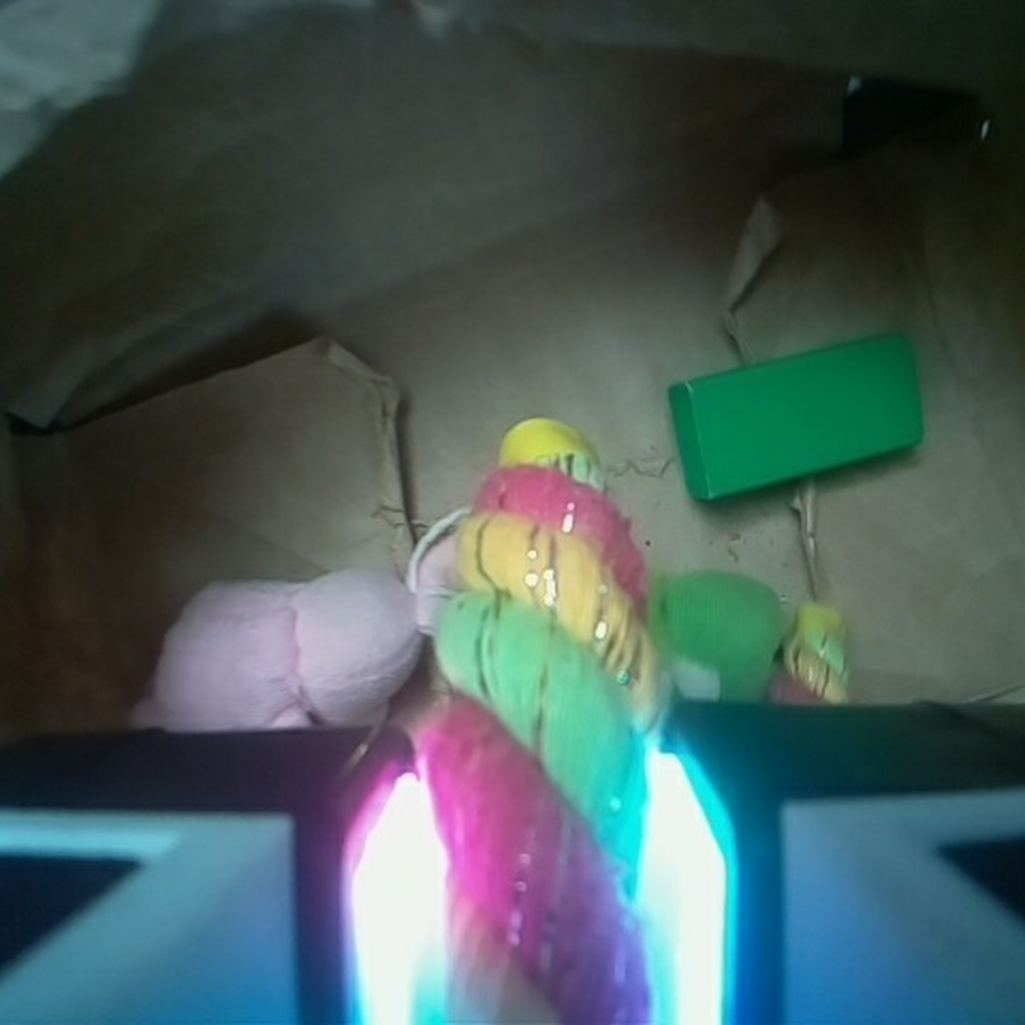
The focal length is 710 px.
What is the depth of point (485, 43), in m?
0.15
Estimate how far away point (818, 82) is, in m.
0.18
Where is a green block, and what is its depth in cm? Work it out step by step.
Location: (789, 417)
Opposite edges: (679, 445), (916, 388)
Size in pixels = √((916 - 679)² + (445 - 388)²) = 244 px
Actual size ≈ 6.3 cm
Distance = focal length · actual size / size in pixels = 710 · 6.3 / 244 = 18.3 cm
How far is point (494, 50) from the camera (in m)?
0.15
